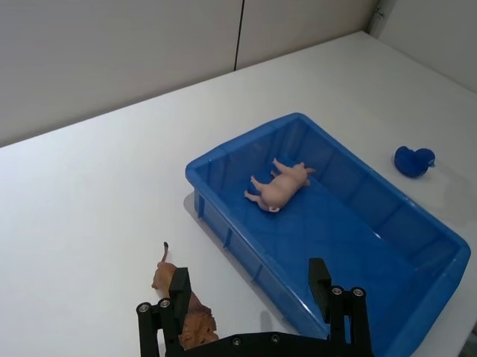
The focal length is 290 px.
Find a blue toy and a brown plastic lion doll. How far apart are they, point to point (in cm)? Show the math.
Blue toy: at (411, 163), depth ≈ 41.7 cm
Brown plastic lion doll: at (199, 323), depth ≈ 20.7 cm
Offset in the image plane ≈ 30.1 cm
Depth offset = 41.7 − 20.7 = 21.0 cm
Distance = √(offset in the image plane² + depth offset²) = √(30.1² + 21.0²) = 36.7 cm
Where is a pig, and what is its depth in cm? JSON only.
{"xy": [276, 193], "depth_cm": 33.4}
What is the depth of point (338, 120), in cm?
49.4
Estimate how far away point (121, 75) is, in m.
0.408
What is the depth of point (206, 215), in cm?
32.2
